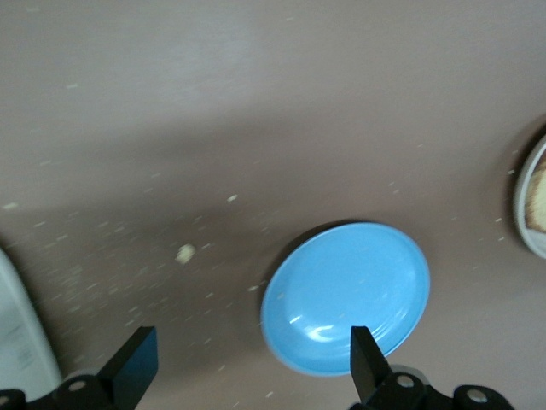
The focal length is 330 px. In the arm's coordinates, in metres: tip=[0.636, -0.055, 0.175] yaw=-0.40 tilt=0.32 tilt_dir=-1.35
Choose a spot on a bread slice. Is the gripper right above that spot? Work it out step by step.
Bread slice: pixel (531, 208)
Going straight down, the gripper lands at: (230, 209)
Offset right in the image ≈ 0.349 m
Offset up in the image ≈ -0.023 m
Image right, in the arm's axes = (cos(yaw), sin(yaw)) = (cos(-0.40), sin(-0.40)) = (0.921, -0.389)
Image up, in the arm's axes = (-sin(yaw), cos(yaw)) = (0.389, 0.921)
Move = offset right × image right + offset up × image up = 0.349 × (0.921, -0.389) + (-0.023) × (0.389, 0.921) = (0.312, -0.157) m
New position = tip + move = (0.636, -0.055) + (0.312, -0.157) = (0.948, -0.212) m
Distance to move = √(0.312² + (-0.157)²) = 0.349 m
Lined up (within 0.02 m)? 0.349 ≥ 0.02, so no
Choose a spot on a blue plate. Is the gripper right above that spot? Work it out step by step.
Blue plate: pixel (359, 273)
Going straight down, the gripper lands at: (230, 209)
Offset right in the image ≈ 0.143 m
Offset up in the image ≈ -0.089 m
Image right, in the arm's axes = (cos(yaw), sin(yaw)) = (cos(-0.40), sin(-0.40)) = (0.921, -0.389)
Image up, in the arm's axes = (-sin(yaw), cos(yaw)) = (0.389, 0.921)
Move = offset right × image right + offset up × image up = 0.143 × (0.921, -0.389) + (-0.089) × (0.389, 0.921) = (0.097, -0.138) m
New position = tip + move = (0.636, -0.055) + (0.097, -0.138) = (0.733, -0.193) m
Distance to move = √(0.097² + (-0.138)²) = 0.169 m
Lined up (within 0.02 m)? 0.169 ≥ 0.02, so no
